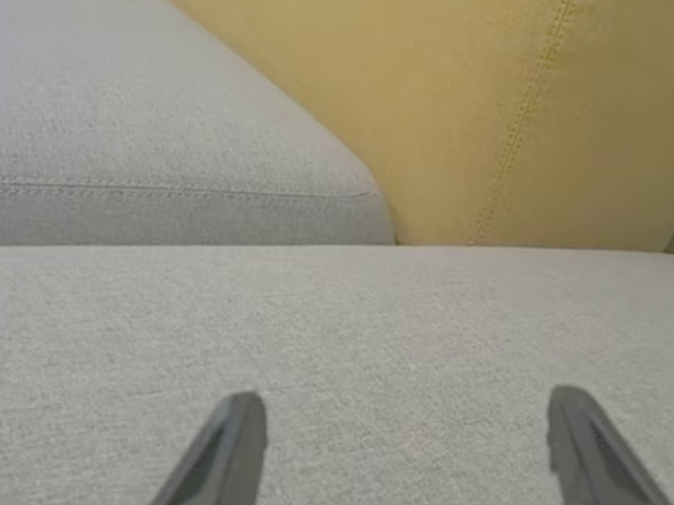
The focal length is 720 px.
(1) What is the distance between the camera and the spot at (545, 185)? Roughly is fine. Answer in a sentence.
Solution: From the viewpoint of this photo, the spot at (545, 185) is 64 cm away.
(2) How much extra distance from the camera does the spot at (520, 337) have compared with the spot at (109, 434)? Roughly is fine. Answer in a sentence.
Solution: The additional distance from the camera to the spot at (520, 337), beyond the spot at (109, 434), is 12 cm.
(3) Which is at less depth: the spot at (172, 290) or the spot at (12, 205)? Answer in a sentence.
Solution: In this photo, of the spot at (172, 290) and the spot at (12, 205), the one closer to the camera is the spot at (172, 290).
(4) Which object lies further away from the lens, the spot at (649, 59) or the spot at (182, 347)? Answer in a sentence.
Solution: Of the spot at (649, 59) and the spot at (182, 347), the more distant from the viewpoint is the spot at (649, 59).
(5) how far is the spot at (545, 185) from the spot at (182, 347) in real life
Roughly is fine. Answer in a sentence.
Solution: Between the spot at (182, 347) and the spot at (545, 185), the distance is 45 cm.
